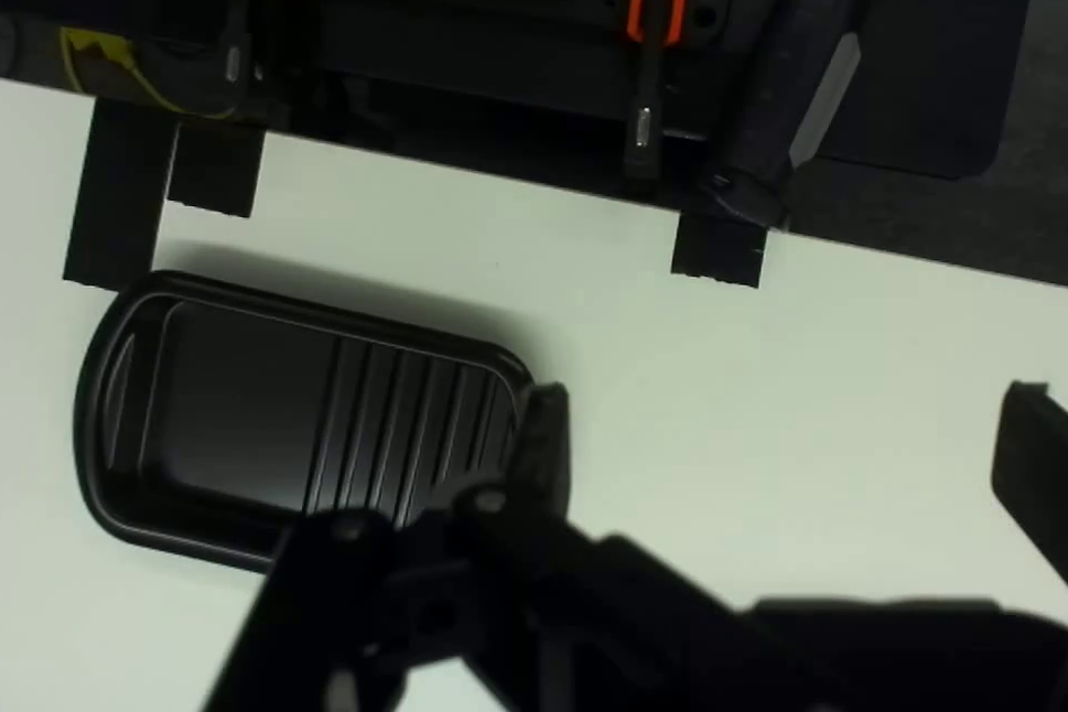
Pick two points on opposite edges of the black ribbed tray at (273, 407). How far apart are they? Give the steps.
Physical size ≈ 21.1 cm
Edges: (77, 389), (458, 477)
Size in pixels = √((458 − 77)² + (477 − 389)²) = 391 px
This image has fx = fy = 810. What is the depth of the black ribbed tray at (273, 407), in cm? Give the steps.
Depth = focal length × physical size ÷ size in pixels = 810 × 21.1 ÷ 391 = 43.7 cm
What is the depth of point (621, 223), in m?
0.458
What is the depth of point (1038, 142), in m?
1.241
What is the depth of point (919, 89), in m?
0.443
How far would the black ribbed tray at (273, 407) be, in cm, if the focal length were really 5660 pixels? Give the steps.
Depth = focal length × physical size ÷ size in pixels = 5660 × 21.1 ÷ 391 = 305.4 cm
